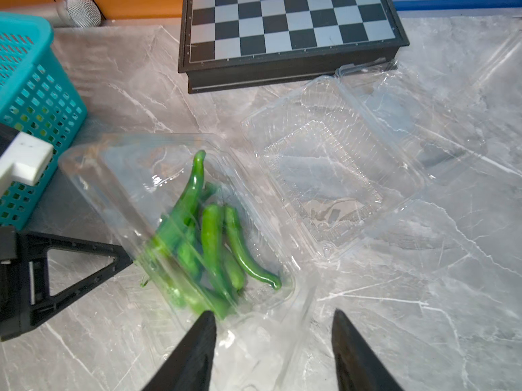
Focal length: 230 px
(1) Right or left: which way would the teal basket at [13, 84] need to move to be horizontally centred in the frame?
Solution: right
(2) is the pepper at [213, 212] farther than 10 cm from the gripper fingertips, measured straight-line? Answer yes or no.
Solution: yes
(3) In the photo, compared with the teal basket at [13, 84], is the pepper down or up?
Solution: down
